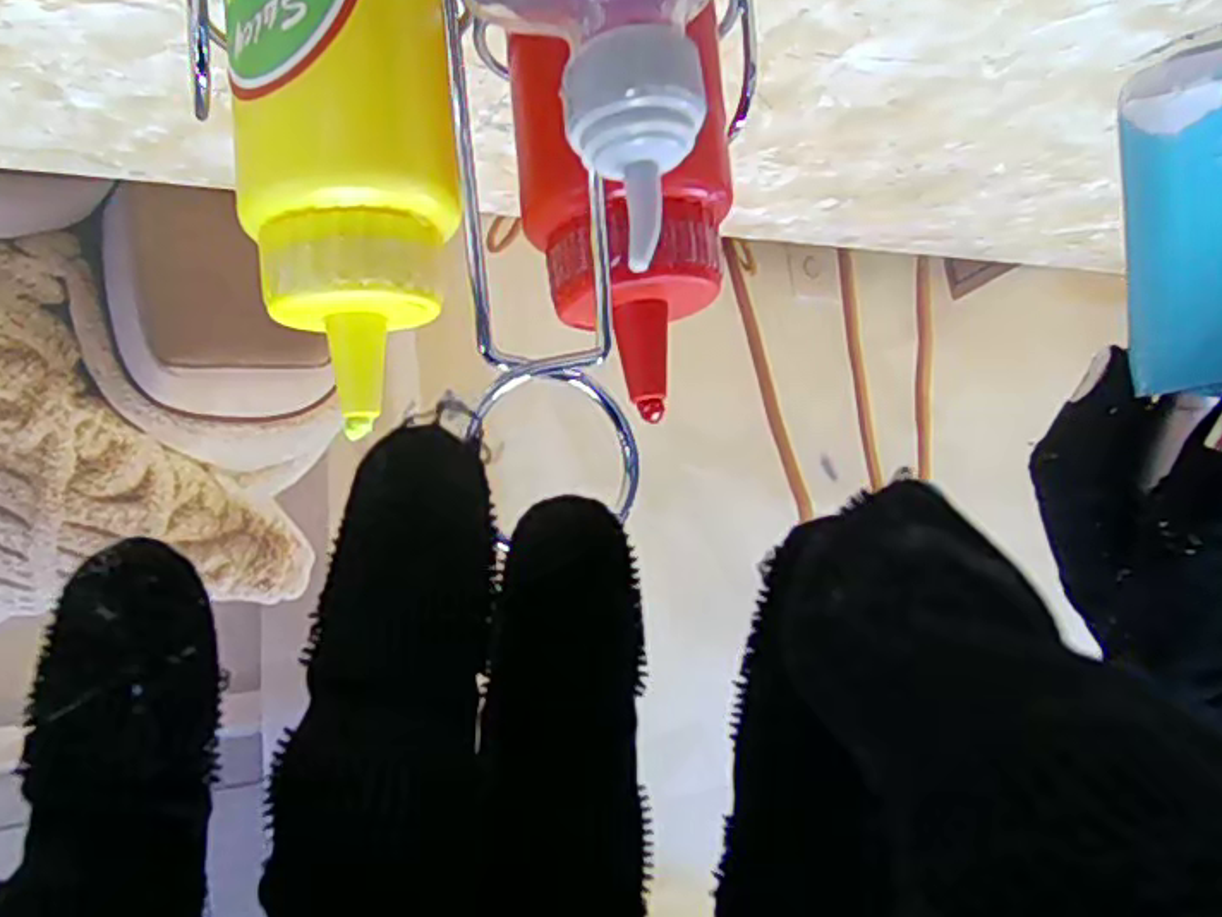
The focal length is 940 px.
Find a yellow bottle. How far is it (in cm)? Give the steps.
Pixel: (337, 47)
Edge pixels: (240, 215), (459, 201)
Span in the image = sqrt((459 - 240)**2 + (215 - 201)**2) = 219 px
Physical span ~ 4.4 cm
Depth = focal length * physical span / span in the image = 940 * 4.4 / 219 = 18.9 cm
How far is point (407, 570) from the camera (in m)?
0.095
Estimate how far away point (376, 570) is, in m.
0.096
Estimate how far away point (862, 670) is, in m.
0.073
